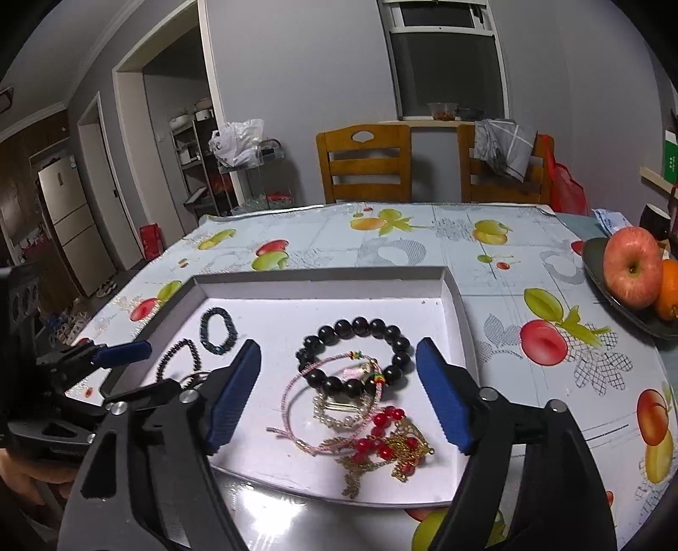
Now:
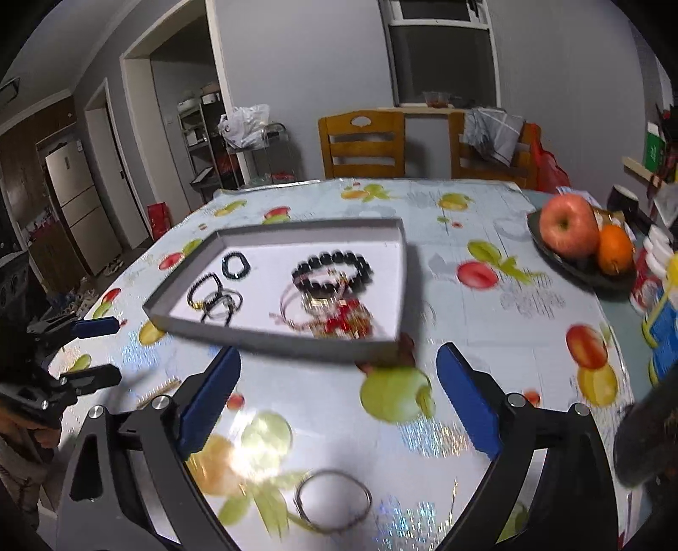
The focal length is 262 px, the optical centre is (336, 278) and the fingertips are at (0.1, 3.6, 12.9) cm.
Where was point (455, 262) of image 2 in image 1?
[516, 325]
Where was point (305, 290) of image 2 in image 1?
[319, 387]
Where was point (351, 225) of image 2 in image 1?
[374, 276]
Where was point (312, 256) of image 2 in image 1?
[324, 326]
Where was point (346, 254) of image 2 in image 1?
[373, 322]
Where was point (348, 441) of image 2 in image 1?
out of view
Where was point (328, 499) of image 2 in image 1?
out of view
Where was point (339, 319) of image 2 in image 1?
[375, 439]
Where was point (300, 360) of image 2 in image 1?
[319, 501]
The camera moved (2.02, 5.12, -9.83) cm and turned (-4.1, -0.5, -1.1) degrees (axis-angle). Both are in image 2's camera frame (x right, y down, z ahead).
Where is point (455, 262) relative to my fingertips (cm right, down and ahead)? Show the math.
Match in image 1: (516, 325)
Lens distortion: too large to triangulate
Estimated depth ≈ 29.3 cm
Right of the camera ≈ 14.5 cm
Down from the camera ≈ -1.9 cm
Offset = (right, down, depth) − fingertips = (14.5, -1.9, 29.3) − (0.1, 3.6, 12.9) = (14.4, -5.5, 16.4) cm
Between the fingers? no
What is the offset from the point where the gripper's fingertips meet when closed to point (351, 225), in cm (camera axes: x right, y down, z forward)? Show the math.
Match in image 1: (374, 276)
Lens distortion: small
Corrected for the turn = (374, 276) rotated by (4.1, 0.5, 1.1) degrees = (377, 258)
Disparity in y = 258 − 225 = 33 px
Pixels from centre = 258 − 278 = -20 px
Depth = (focal length × move down − pixels from centre × move ahead) ÷ disparity = (262 × 5.12 − (-20) × (-9.83)) ÷ 33 = (1341.44 − 196.6) ÷ 33 = 1144.84 ÷ 33 = 34.7 cm
Right of the camera = (x − centre x) × depth ÷ focal length = (351 − 336) × 34.7 ÷ 262 = 2.0 cm
Down from the camera = (y − centre y) × depth ÷ focal length = (225 − 278) × 34.7 ÷ 262 = -7.0 cm
Offset = (right, down, depth) − fingertips = (2.0, -7.0, 34.7) − (0.1, 3.6, 12.9) = (1.9, -10.6, 21.8) cm
Between the fingers? no
